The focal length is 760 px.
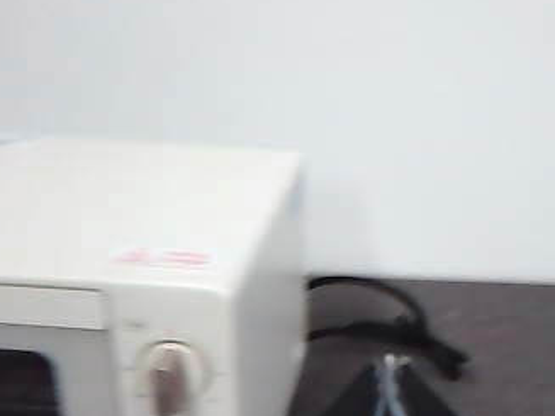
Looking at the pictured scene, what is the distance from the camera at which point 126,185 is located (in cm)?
51.9

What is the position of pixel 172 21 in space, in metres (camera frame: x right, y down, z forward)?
(-0.095, -0.173, 0.739)

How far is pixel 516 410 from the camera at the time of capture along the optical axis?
60.4cm

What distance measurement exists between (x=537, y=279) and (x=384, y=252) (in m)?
0.169

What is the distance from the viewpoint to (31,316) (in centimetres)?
41.7

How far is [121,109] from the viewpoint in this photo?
78.4 centimetres

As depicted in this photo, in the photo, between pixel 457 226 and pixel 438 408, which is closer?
pixel 438 408

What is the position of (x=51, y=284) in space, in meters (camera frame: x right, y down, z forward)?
(-0.112, 0.039, 0.407)

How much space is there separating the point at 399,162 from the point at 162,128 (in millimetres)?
238

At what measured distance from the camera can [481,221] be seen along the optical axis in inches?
30.62

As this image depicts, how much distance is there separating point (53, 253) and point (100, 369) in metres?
0.066

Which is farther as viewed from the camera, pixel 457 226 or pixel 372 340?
pixel 457 226

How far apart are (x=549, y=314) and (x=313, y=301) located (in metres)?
0.240

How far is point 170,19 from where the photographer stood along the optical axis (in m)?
0.739

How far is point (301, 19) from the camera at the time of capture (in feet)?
2.362

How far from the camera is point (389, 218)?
79.3 centimetres

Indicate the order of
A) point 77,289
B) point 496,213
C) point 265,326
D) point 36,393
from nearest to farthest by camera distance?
point 77,289
point 36,393
point 265,326
point 496,213
